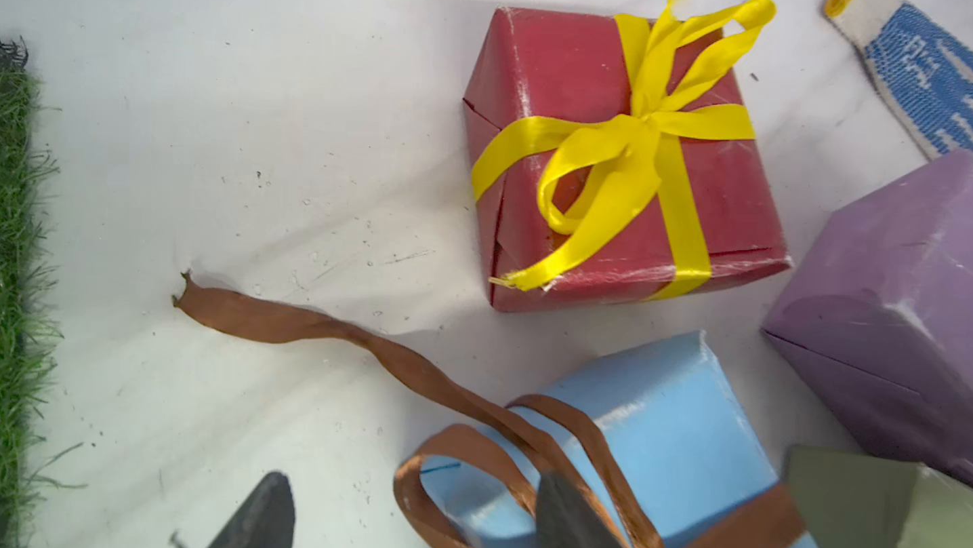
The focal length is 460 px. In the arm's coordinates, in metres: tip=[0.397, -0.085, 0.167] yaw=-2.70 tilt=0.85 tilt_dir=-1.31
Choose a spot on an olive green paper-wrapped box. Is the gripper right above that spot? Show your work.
Olive green paper-wrapped box: at (891, 518)
Where the gripper would land: (366, 455)
Error right in the picture ~ 0.239 m
Error up in the picture ~ -0.026 m
Picture right, in the arm's axes = (cos(yaw), sin(yaw)) = (cos(-2.70), sin(-2.70)) = (-0.904, -0.427)
Picture up, in the arm's axes = (-sin(yaw), cos(yaw)) = (0.427, -0.904)
Move = error right * picture right + error up * picture up = 0.239 * (-0.904, -0.427) + (-0.026) * (0.427, -0.904) = (-0.227, -0.079) m
New position = tip + move = (0.397, -0.085) + (-0.227, -0.079) = (0.170, -0.164) m
Distance to move = sqrt((-0.227)**2 + (-0.079)**2) = 0.240 m
Lined up (within 0.02 m)? 0.240 >= 0.02, so no
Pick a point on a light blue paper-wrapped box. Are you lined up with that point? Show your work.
Light blue paper-wrapped box: at (656, 396)
Where the gripper would land: (366, 455)
Error right in the picture ~ 0.109 m
Error up in the picture ~ 0.023 m
Picture right, in the arm's axes = (cos(yaw), sin(yaw)) = (cos(-2.70), sin(-2.70)) = (-0.904, -0.427)
Picture up, in the arm's axes = (-sin(yaw), cos(yaw)) = (0.427, -0.904)
Move = error right * picture right + error up * picture up = 0.109 * (-0.904, -0.427) + 0.023 * (0.427, -0.904) = (-0.089, -0.067) m
New position = tip + move = (0.397, -0.085) + (-0.089, -0.067) = (0.308, -0.152) m
Distance to move = sqrt((-0.089)**2 + (-0.067)**2) = 0.111 m
Lined up (within 0.02 m)? 0.111 >= 0.02, so no
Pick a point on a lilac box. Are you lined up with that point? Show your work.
Lilac box: at (927, 315)
Where the gripper would land: (366, 455)
Error right in the picture ~ 0.266 m
Error up in the picture ~ 0.059 m
Picture right, in the arm's axes = (cos(yaw), sin(yaw)) = (cos(-2.70), sin(-2.70)) = (-0.904, -0.427)
Picture up, in the arm's axes = (-sin(yaw), cos(yaw)) = (0.427, -0.904)
Move = error right * picture right + error up * picture up = 0.266 * (-0.904, -0.427) + 0.059 * (0.427, -0.904) = (-0.215, -0.167) m
New position = tip + move = (0.397, -0.085) + (-0.215, -0.167) = (0.182, -0.252) m
Distance to move = sqrt((-0.215)**2 + (-0.167)**2) = 0.272 m
Lined up (within 0.02 m)? 0.272 >= 0.02, so no
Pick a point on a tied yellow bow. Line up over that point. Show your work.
Tied yellow bow: at (629, 148)
Where the gripper would land: (366, 455)
Error right in the picture ~ 0.106 m
Error up in the picture ~ 0.121 m
Picture right, in the arm's axes = (cos(yaw), sin(yaw)) = (cos(-2.70), sin(-2.70)) = (-0.904, -0.427)
Picture up, in the arm's axes = (-sin(yaw), cos(yaw)) = (0.427, -0.904)
Move = error right * picture right + error up * picture up = 0.106 * (-0.904, -0.427) + 0.121 * (0.427, -0.904) = (-0.044, -0.155) m
New position = tip + move = (0.397, -0.085) + (-0.044, -0.155) = (0.353, -0.240) m
Distance to move = sqrt((-0.044)**2 + (-0.155)**2) = 0.161 m
Lined up already (within 0.02 m)? 0.161 >= 0.02, so no
